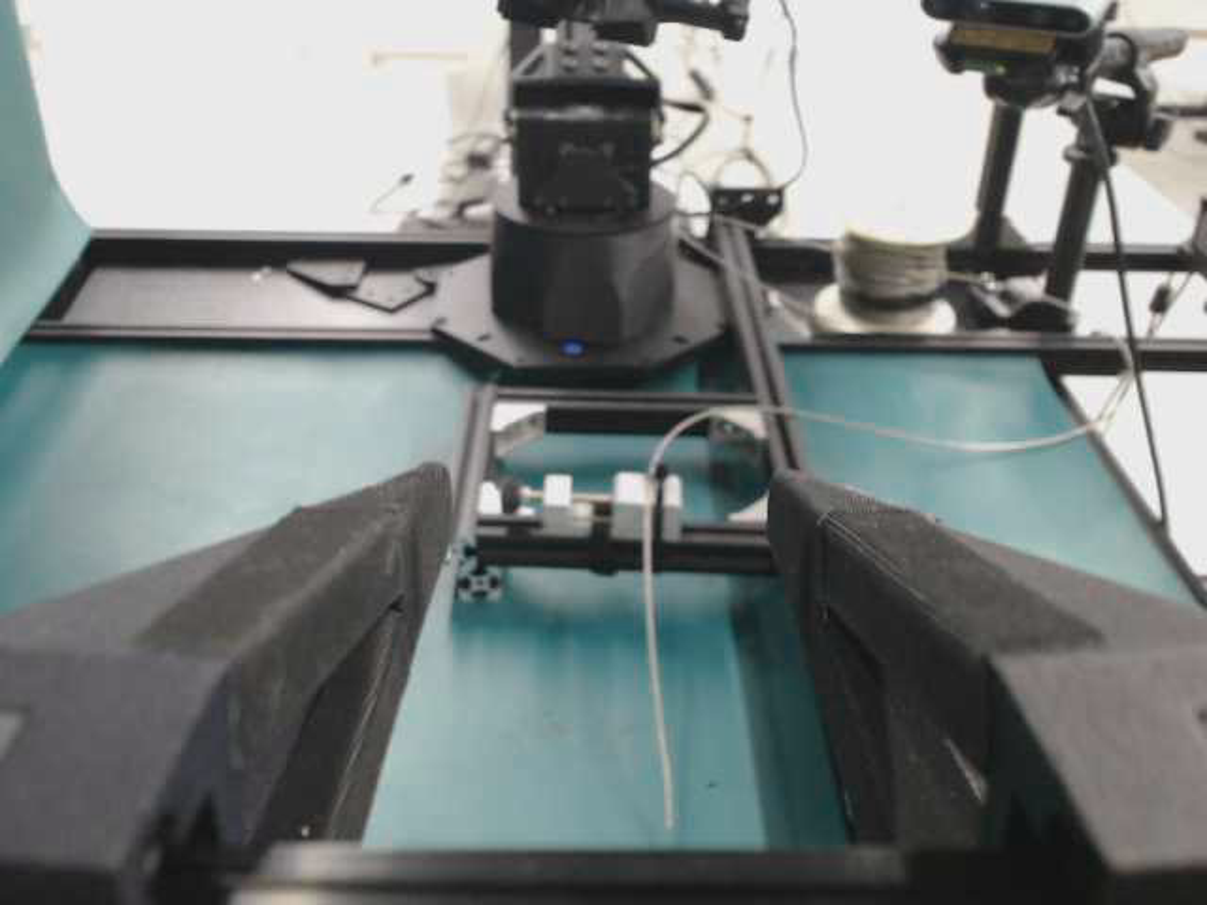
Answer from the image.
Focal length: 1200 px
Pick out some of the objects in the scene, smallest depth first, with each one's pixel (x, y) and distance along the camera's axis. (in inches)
- white cable spool: [889, 279]; 33.5 in
- black metal bracket: [753, 206]; 38.3 in

